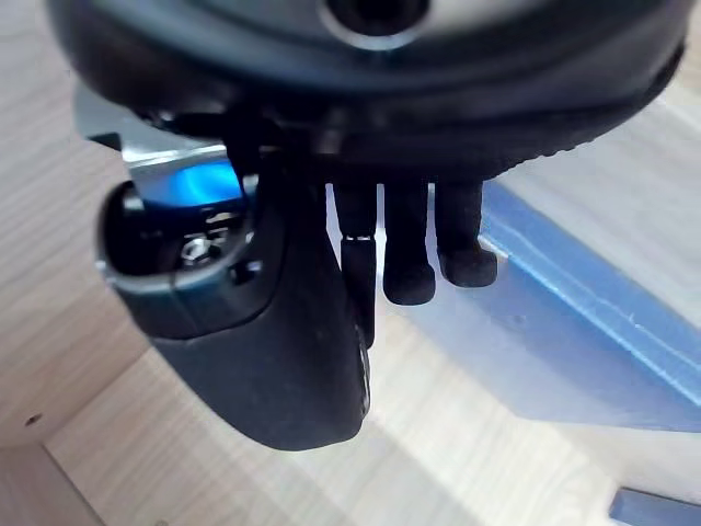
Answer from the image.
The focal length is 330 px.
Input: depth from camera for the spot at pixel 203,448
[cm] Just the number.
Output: 36.1
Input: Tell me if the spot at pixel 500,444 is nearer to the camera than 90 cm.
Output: Yes.
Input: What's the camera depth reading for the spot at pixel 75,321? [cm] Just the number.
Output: 27.9
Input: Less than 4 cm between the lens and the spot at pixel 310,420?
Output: No.
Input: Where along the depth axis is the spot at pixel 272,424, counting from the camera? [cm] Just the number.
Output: 8.7
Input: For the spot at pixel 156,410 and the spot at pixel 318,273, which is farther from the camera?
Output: spot at pixel 156,410
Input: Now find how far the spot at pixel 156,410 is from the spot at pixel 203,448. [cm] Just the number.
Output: 6.8
